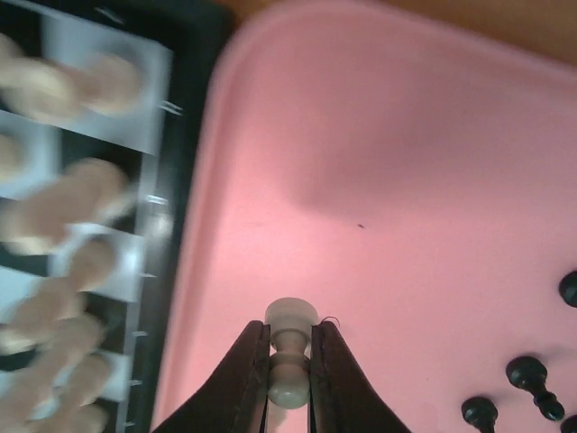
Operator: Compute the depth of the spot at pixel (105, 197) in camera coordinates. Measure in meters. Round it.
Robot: 0.11 m
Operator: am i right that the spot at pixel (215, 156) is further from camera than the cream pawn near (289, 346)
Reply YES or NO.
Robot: YES
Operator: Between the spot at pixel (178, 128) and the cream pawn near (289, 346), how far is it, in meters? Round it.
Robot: 0.07 m
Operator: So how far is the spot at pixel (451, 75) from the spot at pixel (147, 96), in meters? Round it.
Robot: 0.09 m
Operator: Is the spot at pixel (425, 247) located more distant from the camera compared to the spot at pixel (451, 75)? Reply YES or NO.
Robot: YES
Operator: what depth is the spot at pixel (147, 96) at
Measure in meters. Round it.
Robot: 0.11 m
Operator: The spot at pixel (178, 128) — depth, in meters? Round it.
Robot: 0.11 m
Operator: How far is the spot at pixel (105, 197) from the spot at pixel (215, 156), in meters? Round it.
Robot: 0.04 m
